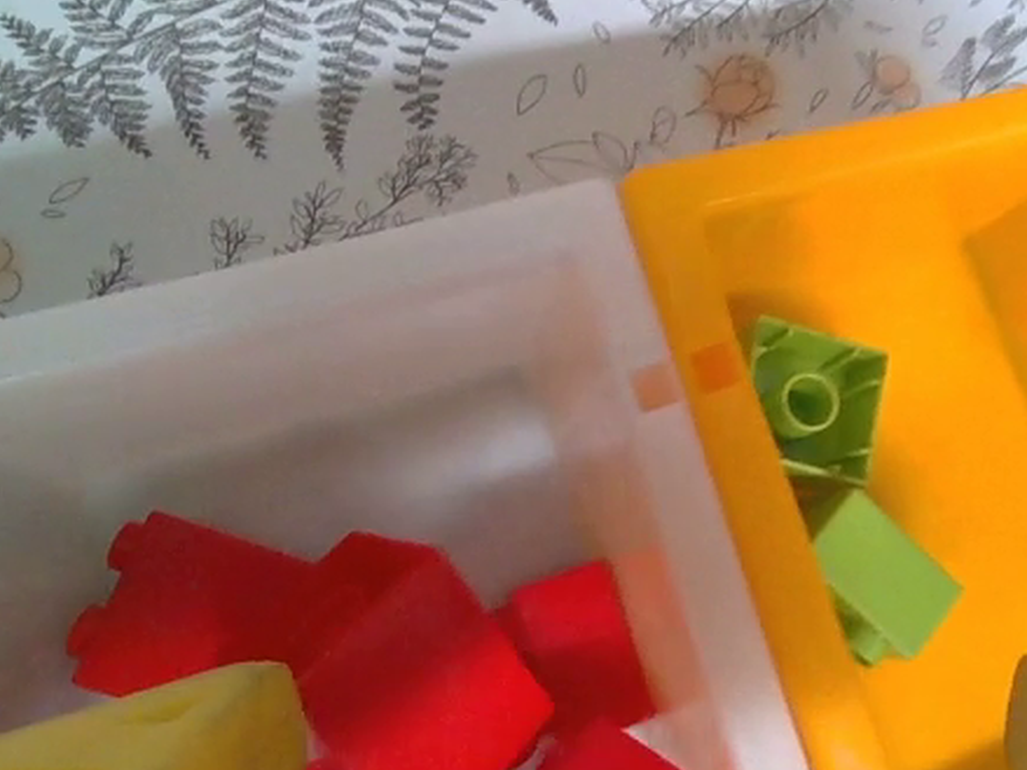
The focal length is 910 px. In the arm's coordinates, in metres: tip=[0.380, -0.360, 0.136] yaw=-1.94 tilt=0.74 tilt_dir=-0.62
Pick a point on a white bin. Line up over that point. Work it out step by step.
White bin: at (305, 305)
Going straight down, the gripper lands at: (560, 659)
Offset right in the picture ≈ -0.043 m
Offset up in the picture ≈ 0.053 m
Picture right, in the arm's axes = (cos(yaw), sin(yaw)) = (cos(-1.94), sin(-1.94)) = (-0.361, -0.933)
Picture up, in the arm's axes = (-sin(yaw), cos(yaw)) = (0.933, -0.361)
Move = offset right * picture right + offset up * picture up = -0.043 * (-0.361, -0.933) + 0.053 * (0.933, -0.361) = (0.065, 0.021) m
New position = tip + move = (0.380, -0.360) + (0.065, 0.021) = (0.445, -0.339) m
Distance to move = sqrt(0.065^2 + 0.021^2) = 0.068 m
Already lined up (within 0.02 m)? 0.068 >= 0.02, so no
